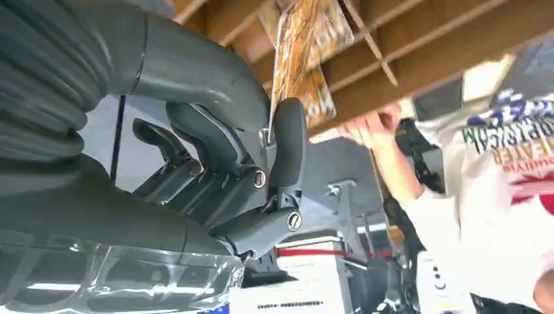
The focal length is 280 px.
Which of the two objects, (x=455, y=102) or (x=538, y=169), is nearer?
(x=455, y=102)

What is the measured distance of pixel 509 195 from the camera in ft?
2.29

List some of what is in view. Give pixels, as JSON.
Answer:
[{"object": "card", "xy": [291, 72]}]

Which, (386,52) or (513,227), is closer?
(386,52)

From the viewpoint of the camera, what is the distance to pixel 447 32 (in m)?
0.18

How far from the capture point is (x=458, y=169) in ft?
2.50

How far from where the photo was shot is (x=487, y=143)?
750 mm

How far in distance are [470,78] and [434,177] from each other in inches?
70.24

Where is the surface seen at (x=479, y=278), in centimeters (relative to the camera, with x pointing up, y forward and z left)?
(-28.4, 66.5, -48.0)

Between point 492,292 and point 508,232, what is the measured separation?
14.6 centimetres

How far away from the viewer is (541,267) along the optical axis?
0.62 metres

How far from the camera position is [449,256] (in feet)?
2.30

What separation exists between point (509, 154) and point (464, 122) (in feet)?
0.44

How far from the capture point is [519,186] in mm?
697

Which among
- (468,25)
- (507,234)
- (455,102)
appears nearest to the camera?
(468,25)

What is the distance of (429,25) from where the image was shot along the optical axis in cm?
17.4

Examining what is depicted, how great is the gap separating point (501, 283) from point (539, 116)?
0.43 m

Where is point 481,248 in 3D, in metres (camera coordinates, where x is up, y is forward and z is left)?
(-0.216, 0.672, -0.491)
